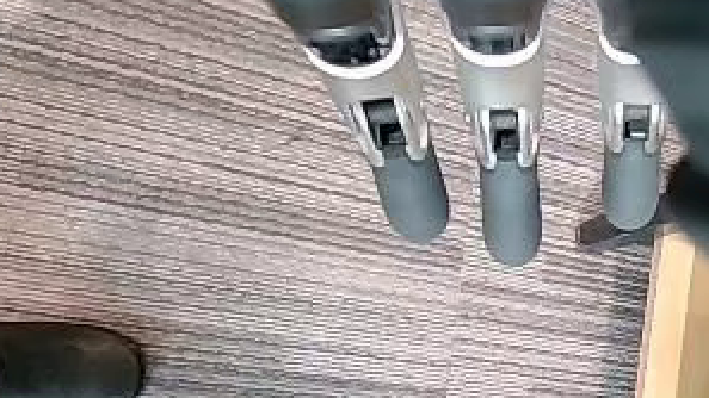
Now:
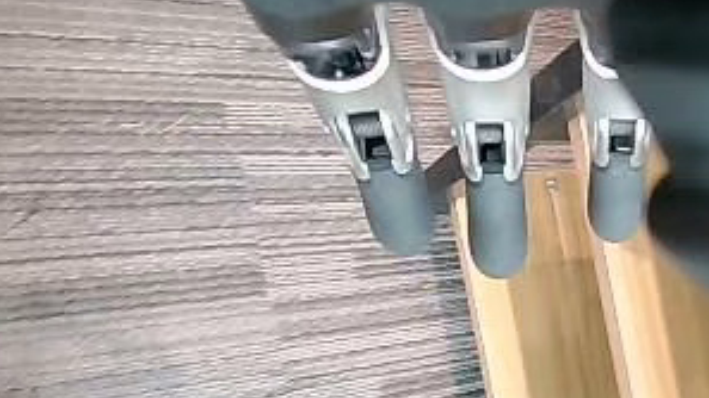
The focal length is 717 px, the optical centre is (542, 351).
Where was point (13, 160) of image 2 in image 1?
[291, 87]
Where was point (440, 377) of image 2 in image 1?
[584, 397]
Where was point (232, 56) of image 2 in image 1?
hidden
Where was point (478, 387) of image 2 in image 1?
out of view
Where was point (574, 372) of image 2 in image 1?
out of view
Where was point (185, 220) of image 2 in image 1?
hidden
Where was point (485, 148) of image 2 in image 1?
on the gripper
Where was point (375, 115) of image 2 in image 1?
on the gripper
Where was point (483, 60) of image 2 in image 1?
on the gripper
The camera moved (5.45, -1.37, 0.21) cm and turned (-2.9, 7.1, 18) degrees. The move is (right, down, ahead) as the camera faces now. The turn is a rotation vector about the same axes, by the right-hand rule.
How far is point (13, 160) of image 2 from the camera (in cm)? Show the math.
Match in image 1: (291, 87)
Lens distortion: small
With the camera's turn undone = (291, 87) rotated by (2.9, -7.1, -18) degrees = (99, 141)
Disparity in x = 99 - 13 = 86 px
Pixels from centre = 99 - 542 = -443 px
Depth = (focal length × move right - pixels from centre × move ahead) / disparity = (717 × 5.45 - (-443) × 0.21) / 86 = (3907.65 - (-93.03)) / 86 = 4000.68 / 86 = 46.5 cm
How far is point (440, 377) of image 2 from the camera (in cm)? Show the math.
Match in image 1: (584, 397)
Lens distortion: small
With the camera's turn undone = (584, 397) rotated by (2.9, -7.1, -18) degrees = (503, 360)
Disparity in x = 503 - 440 = 63 px
Pixels from centre = 503 - 542 = -39 px
Depth = (focal length × move right - pixels from centre × move ahead) / disparity = (717 × 5.45 - (-39) × 0.21) / 63 = (3907.65 - (-8.19)) / 63 = 3915.84 / 63 = 62.2 cm
